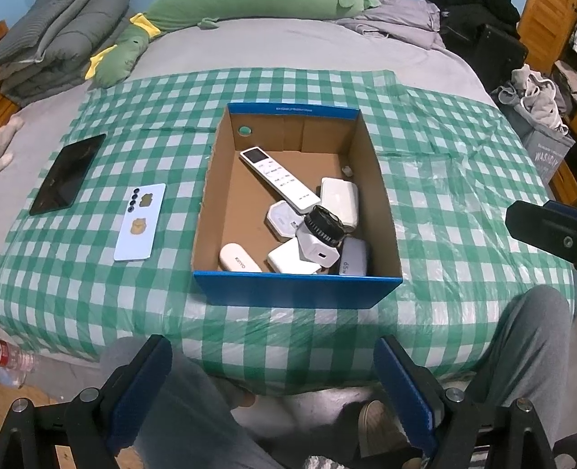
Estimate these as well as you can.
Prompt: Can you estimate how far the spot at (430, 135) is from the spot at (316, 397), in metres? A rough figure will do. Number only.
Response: 0.74

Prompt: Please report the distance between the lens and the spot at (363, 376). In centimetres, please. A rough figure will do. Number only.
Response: 35

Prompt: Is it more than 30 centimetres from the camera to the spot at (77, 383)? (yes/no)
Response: Yes.

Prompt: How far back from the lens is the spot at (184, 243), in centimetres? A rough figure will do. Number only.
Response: 41

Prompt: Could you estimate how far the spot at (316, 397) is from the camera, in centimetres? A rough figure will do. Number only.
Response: 68

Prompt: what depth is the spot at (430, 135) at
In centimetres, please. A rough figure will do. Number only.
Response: 56

